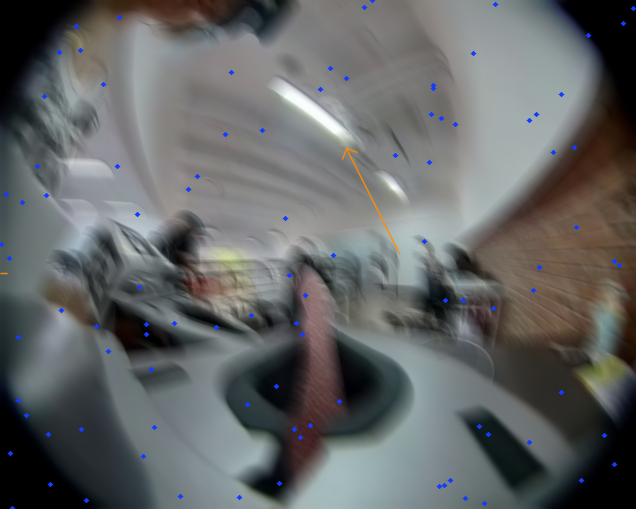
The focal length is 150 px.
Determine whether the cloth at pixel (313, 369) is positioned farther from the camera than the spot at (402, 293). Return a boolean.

false

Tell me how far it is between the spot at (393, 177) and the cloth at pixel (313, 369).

~3.89 m

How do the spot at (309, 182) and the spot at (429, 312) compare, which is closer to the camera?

Looks like the spot at (429, 312).

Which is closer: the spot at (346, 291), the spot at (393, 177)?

Going with the spot at (393, 177).

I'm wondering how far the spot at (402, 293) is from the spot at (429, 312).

They're about 2.13 m apart.

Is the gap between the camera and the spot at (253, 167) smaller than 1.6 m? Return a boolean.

false

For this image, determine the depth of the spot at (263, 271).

3.27 m, roughly.

